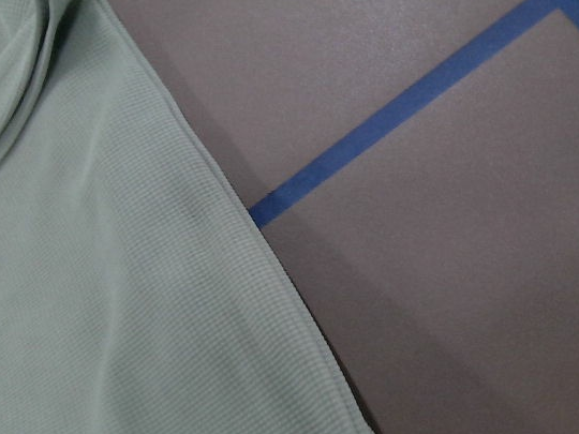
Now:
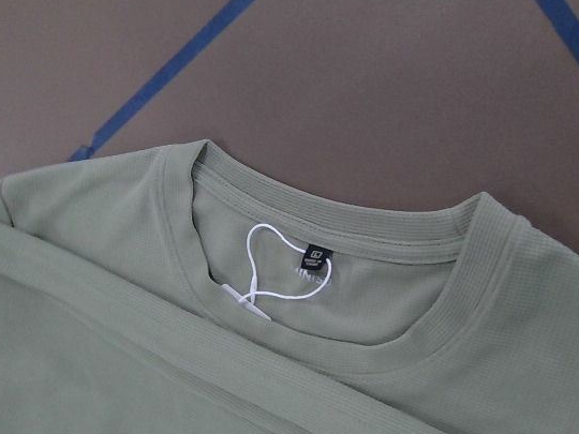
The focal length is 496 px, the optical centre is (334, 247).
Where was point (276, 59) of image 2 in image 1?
[342, 274]
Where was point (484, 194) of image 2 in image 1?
out of view
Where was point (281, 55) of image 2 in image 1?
[350, 268]
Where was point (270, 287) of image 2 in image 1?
out of view
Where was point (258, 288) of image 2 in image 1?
out of view
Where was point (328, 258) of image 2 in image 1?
out of view
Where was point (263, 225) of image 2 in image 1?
out of view
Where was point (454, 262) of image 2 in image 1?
out of view
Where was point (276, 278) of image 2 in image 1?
out of view
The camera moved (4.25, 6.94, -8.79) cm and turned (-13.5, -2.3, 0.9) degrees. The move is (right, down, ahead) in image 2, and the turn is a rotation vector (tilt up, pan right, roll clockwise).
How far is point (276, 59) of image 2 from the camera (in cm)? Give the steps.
Match in image 1: (342, 274)
Lens distortion: small
Corrected for the turn = (342, 274) rotated by (13.5, 2.3, -0.9) degrees = (362, 156)
Shift in y = 156 - 59 = 97 px
Pixels from centre = 156 - 247 = -91 px
Depth = (focal length * move down - pixels from centre * move ahead) / shift = (496 * 6.94 - (-91) * (-8.79)) / 97 = (3442.24 - 799.89) / 97 = 2642.35 / 97 = 27.2 cm
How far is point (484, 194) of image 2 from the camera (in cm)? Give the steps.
Match in image 1: out of view, so can't triangulate
Depth by eye: about 24.2 cm
